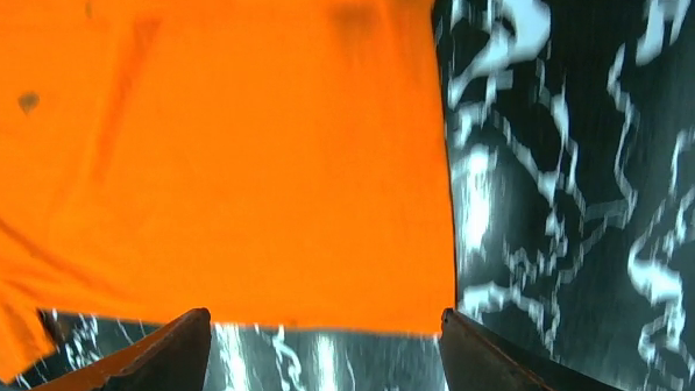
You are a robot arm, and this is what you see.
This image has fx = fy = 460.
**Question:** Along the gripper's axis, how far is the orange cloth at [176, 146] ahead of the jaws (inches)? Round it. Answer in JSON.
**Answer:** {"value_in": 6}

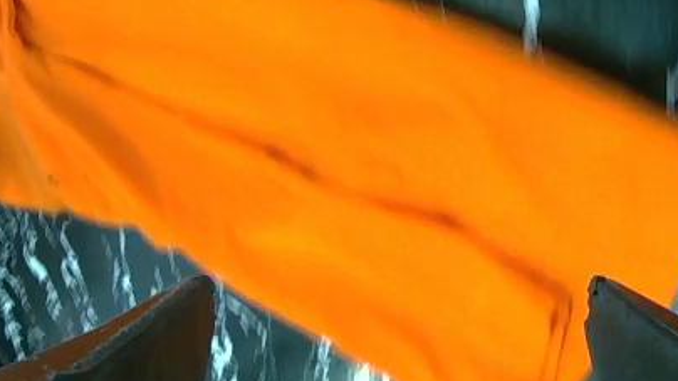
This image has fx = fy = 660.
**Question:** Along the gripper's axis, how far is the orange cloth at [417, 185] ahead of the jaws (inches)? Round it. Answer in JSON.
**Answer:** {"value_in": 5}

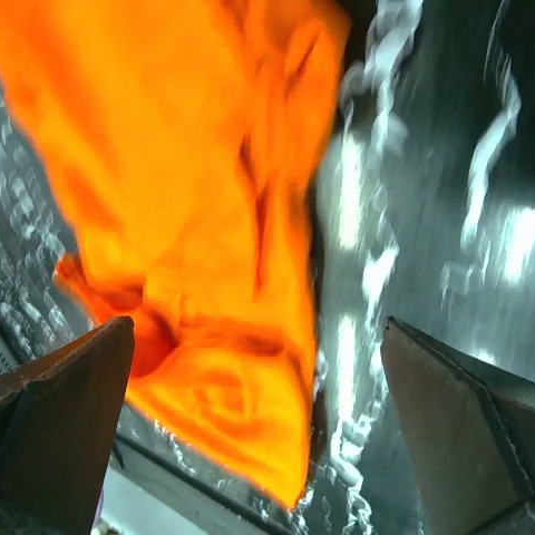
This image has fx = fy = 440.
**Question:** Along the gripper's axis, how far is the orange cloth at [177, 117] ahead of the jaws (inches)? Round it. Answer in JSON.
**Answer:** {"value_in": 4}

